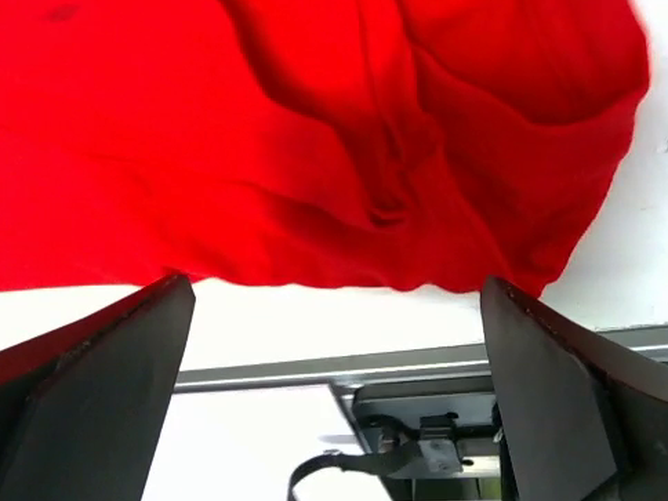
Taking the red cloth at (264, 95) as the reference, the point at (435, 468) is farther away by 126 millimeters.
The z-distance from the camera to the point at (439, 267) is 198 millimeters.
The photo places the point at (587, 138) at a depth of 158 millimeters.
In the real scene, the point at (435, 468) and the point at (273, 378) are separated by 103 millimeters, point to point.
The distance between the lens and the point at (162, 151) is 192 millimeters.
The z-distance from the camera to the point at (89, 39) is 173 millimeters.
The point at (556, 262) is at a depth of 190 millimeters.
The real-world distance between the point at (162, 151) and the red cloth at (264, 95) is approximately 46 millimeters.
